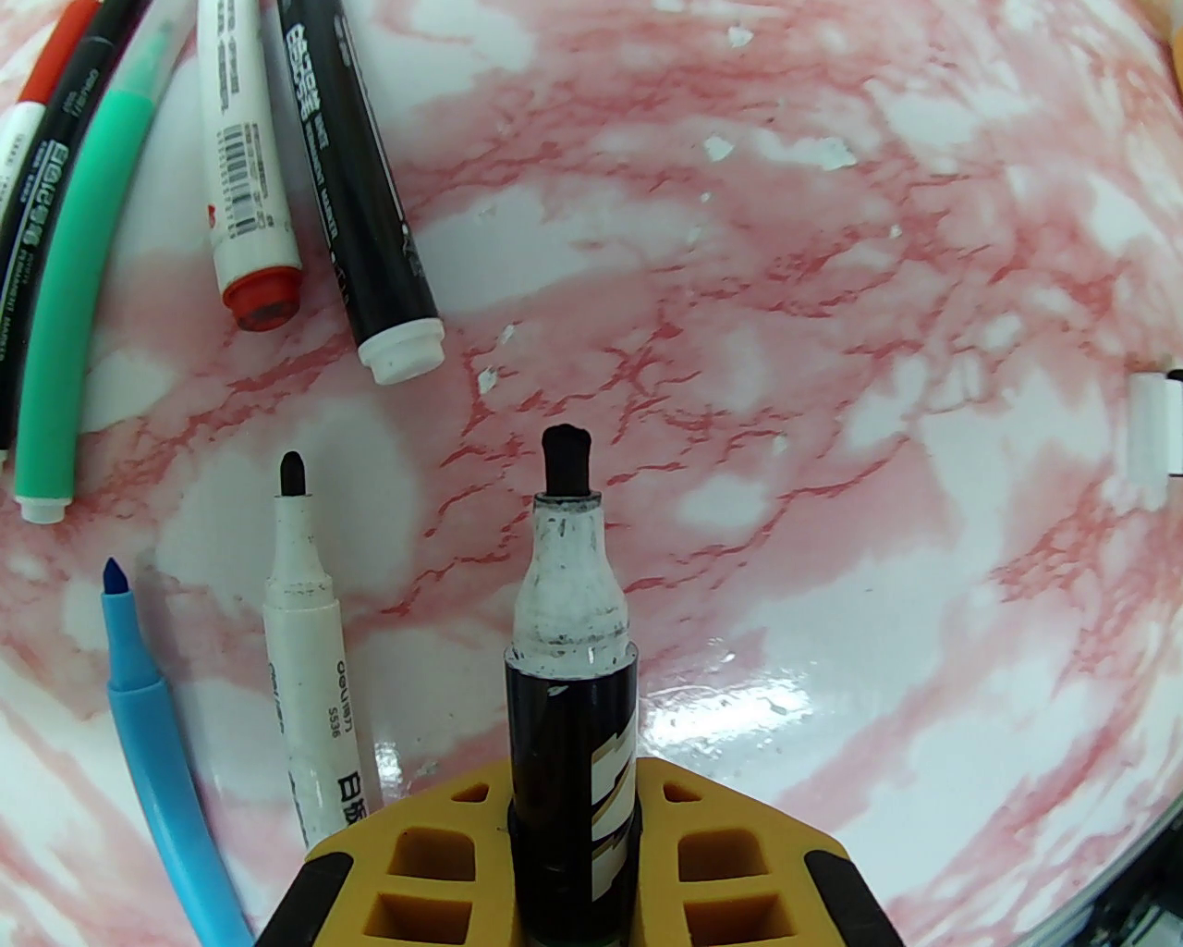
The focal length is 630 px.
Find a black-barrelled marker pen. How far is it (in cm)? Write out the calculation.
Pixel: (573, 656)
Edge pixels: (507, 686), (636, 685)
Size in pixels = sqrt((636 - 507)^2 + (686 - 685)^2) = 129 px
Real size ≈ 1.4 cm
Depth = focal length * real size / size in pixels = 630 * 1.4 / 129 = 6.8 cm
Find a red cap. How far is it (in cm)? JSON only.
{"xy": [261, 301], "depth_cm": 9.5}
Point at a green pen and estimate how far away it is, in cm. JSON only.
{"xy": [71, 277], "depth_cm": 9.1}
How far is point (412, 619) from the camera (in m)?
0.113
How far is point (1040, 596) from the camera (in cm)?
13.1
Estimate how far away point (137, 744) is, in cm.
9.4
